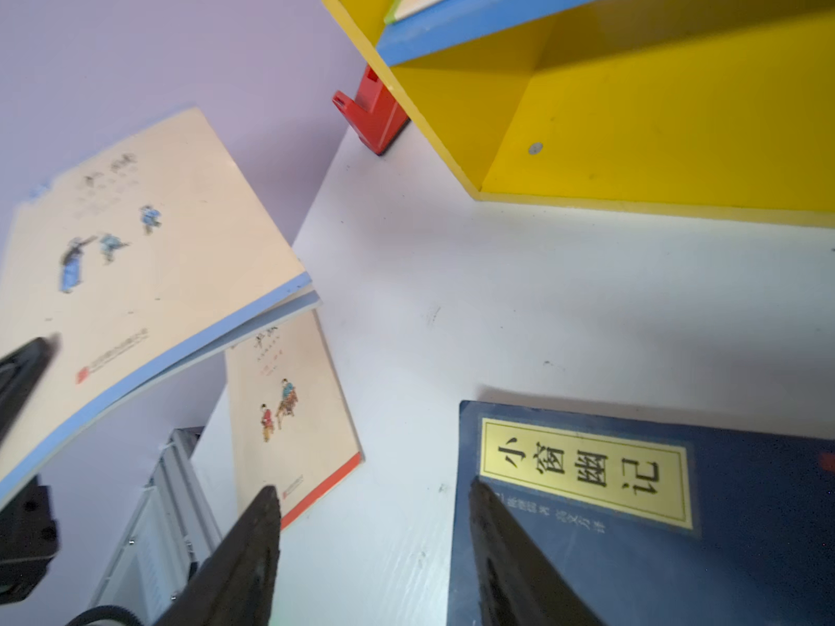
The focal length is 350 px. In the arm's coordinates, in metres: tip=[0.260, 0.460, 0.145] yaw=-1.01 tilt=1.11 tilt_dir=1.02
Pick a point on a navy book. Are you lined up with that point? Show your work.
Navy book: at (691, 525)
Where the gripper would land if lowered straight down: (541, 501)
Gap right in the picture ≈ 0.059 m
Gap up in the picture ≈ -0.008 m
Picture right, in the arm's axes = (cos(yaw), sin(yaw)) = (cos(-1.01), sin(-1.01)) = (0.532, -0.847)
Picture up, in the arm's axes = (-sin(yaw), cos(yaw)) = (0.847, 0.532)
Move = gap right × picture right + gap up × picture up = 0.059 × (0.532, -0.847) + (-0.008) × (0.847, 0.532) = (0.025, -0.054) m
Target = tip + move = (0.260, 0.460) + (0.025, -0.054) = (0.285, 0.406) m
Distance to move = √(0.025² + (-0.054)²) = 0.060 m
Lined up (within 0.02 m)? 0.060 ≥ 0.02, so no
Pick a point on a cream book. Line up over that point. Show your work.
Cream book: at (298, 450)
Where the gripper would land if lowered straight down: (541, 501)
Gap right in the picture ≈ -0.216 m
Gap up in the picture ≈ 0.036 m
Picture right, in the arm's axes = (cos(yaw), sin(yaw)) = (cos(-1.01), sin(-1.01)) = (0.532, -0.847)
Picture up, in the arm's axes = (-sin(yaw), cos(yaw)) = (0.847, 0.532)
Move = gap right × picture right + gap up × picture up = -0.216 × (0.532, -0.847) + 0.036 × (0.847, 0.532) = (-0.084, 0.202) m
Target = tip + move = (0.260, 0.460) + (-0.084, 0.202) = (0.176, 0.662) m
Distance to move = √((-0.084)² + 0.202²) = 0.219 m
Lined up before moving (within 0.02 m)? 0.219 ≥ 0.02, so no
